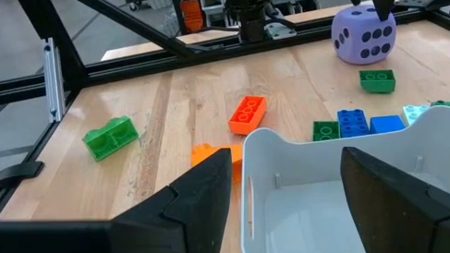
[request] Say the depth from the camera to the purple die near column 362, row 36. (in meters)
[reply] Estimated at 0.464 m.
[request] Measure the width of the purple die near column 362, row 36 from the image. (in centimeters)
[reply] Around 9.8 cm across.
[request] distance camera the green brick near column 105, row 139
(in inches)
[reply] Looks like 15.6 in.
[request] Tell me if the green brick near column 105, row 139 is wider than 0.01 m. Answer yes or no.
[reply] yes
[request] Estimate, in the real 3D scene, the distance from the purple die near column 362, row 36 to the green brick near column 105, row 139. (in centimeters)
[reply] approx 40.3 cm
